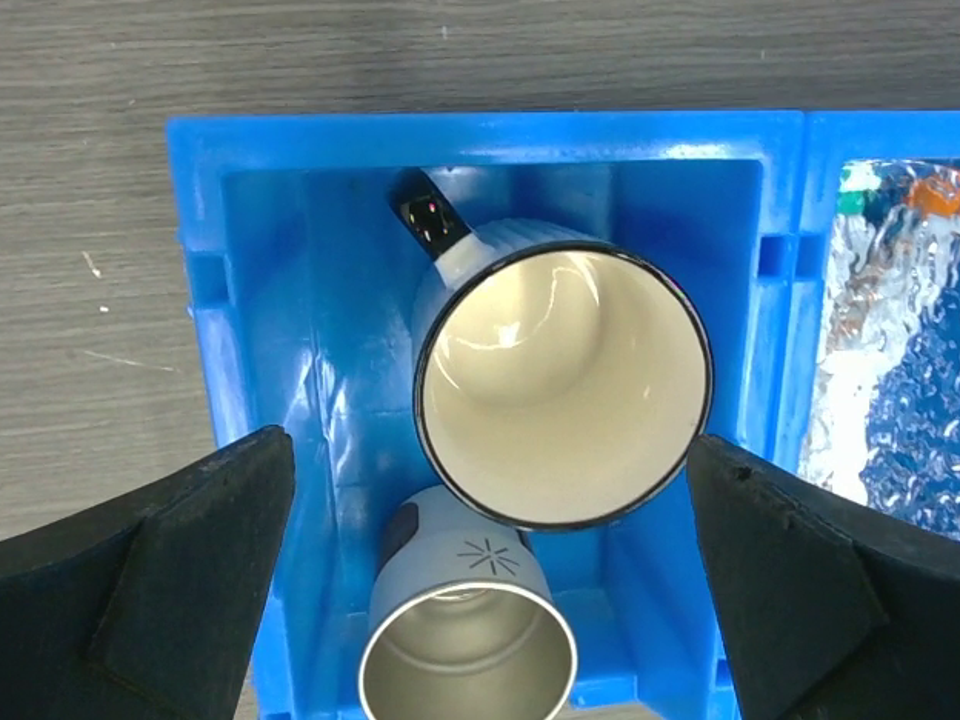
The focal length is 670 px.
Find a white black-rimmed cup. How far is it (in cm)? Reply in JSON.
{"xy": [560, 340], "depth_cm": 26.6}
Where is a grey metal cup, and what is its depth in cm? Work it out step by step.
Location: (470, 651)
Opposite edges: (371, 607), (554, 607)
Apparent size = 554 − 371 = 183 px
True size ≈ 7.0 cm
Depth = focal length × true size / apparent size = 670 × 7.0 / 183 = 25.6 cm
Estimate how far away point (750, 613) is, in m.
0.111
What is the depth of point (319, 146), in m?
0.151
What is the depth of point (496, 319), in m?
0.267
